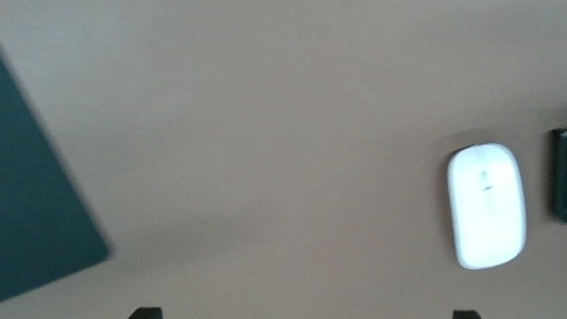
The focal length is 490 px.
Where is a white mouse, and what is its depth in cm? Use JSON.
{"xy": [487, 201], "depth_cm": 40.7}
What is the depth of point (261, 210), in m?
0.424
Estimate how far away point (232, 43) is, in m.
0.389
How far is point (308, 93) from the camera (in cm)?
40.2
